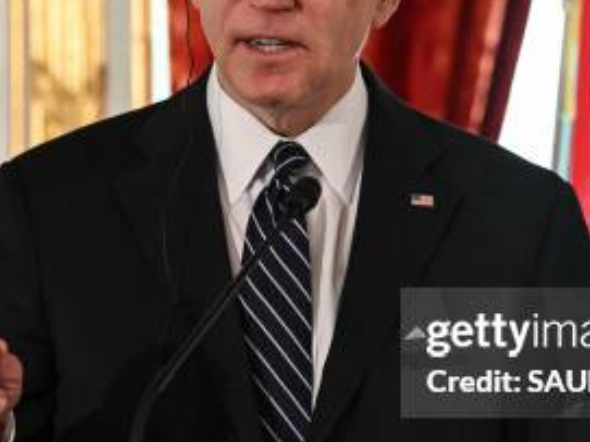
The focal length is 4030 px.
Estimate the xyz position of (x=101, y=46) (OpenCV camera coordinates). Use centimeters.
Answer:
(-40, -36, 830)

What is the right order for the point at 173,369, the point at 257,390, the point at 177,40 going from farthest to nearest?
the point at 177,40 > the point at 257,390 > the point at 173,369

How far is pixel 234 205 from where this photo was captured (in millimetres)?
5269

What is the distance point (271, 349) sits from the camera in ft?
16.6

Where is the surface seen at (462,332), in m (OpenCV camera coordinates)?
(0.22, 0.14, 5.19)

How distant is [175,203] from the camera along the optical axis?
17.1 ft

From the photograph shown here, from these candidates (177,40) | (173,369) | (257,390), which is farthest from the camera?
(177,40)

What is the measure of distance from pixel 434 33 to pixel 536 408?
3.13 metres

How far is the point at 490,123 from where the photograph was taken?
8.24 m

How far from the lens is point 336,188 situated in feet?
17.7

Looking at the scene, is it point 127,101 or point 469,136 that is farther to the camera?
point 127,101

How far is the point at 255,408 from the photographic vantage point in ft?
16.2

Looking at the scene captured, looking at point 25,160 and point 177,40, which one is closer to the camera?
point 25,160

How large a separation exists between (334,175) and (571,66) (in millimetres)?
3053

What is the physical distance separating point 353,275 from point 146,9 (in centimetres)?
320

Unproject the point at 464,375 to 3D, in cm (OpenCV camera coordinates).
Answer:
(22, 20, 514)

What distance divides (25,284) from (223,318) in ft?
0.99

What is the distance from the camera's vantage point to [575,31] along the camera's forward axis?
8376mm

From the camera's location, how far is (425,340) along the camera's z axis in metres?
5.17

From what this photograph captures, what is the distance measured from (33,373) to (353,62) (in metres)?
0.72

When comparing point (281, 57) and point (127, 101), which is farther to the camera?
point (127, 101)

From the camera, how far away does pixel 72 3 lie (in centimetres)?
826

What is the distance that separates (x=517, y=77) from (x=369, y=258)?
3707 mm
